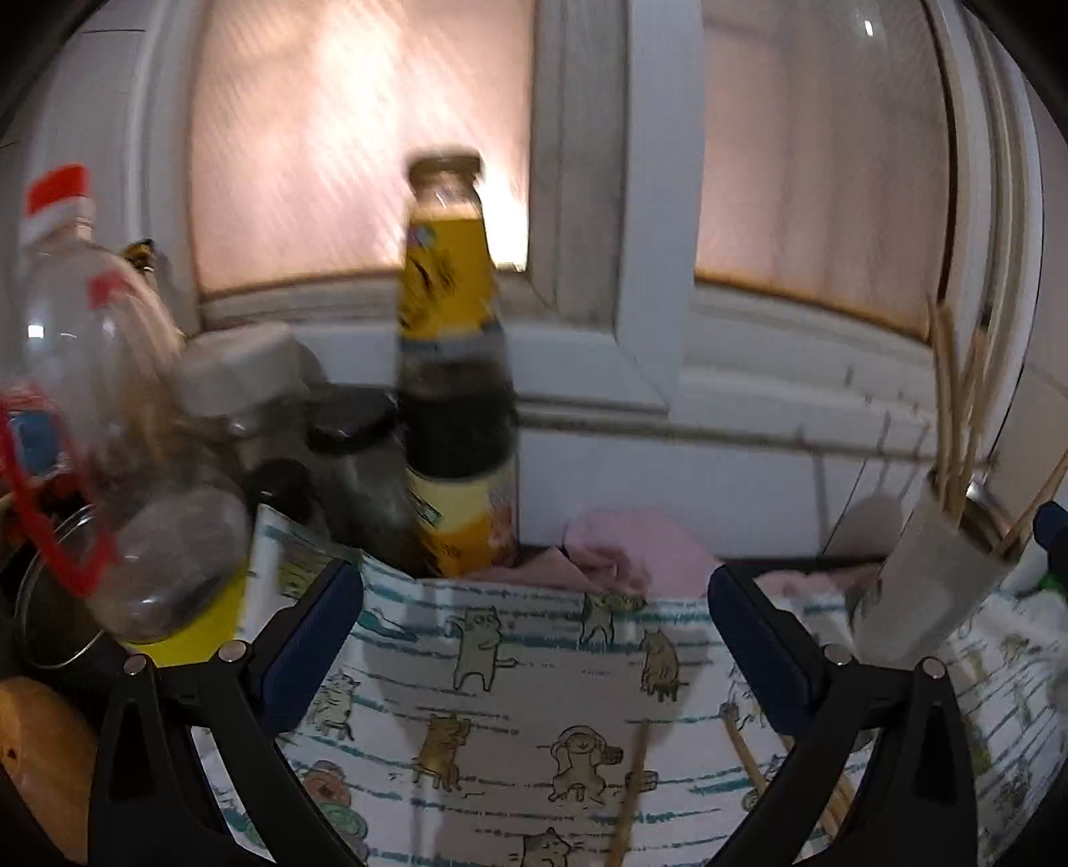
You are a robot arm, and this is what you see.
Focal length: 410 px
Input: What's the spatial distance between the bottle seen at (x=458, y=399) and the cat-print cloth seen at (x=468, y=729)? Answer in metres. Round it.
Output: I'd say 0.16 m.
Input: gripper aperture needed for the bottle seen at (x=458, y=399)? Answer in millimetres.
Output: Probably around 48 mm.
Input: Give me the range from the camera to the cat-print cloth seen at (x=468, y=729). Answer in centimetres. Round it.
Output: That's 17 cm.
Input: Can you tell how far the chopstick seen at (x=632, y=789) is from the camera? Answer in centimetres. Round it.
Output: Approximately 14 cm.
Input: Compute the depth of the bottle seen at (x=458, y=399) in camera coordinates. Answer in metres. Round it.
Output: Approximately 0.17 m.
